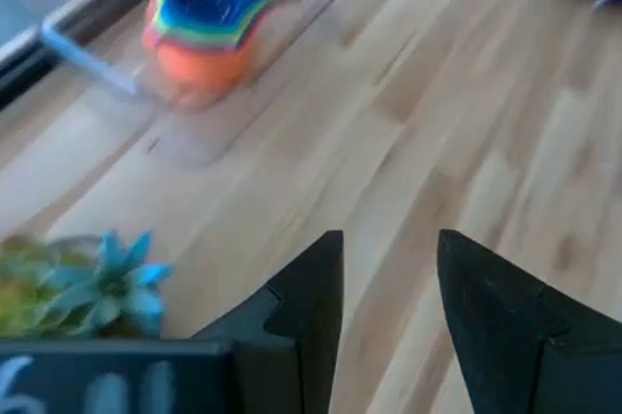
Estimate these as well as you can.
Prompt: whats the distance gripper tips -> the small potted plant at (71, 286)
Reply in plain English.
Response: My estimate: 194 mm.

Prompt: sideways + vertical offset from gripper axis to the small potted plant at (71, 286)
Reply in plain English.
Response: Move the gripper 155 mm left and 73 mm down.

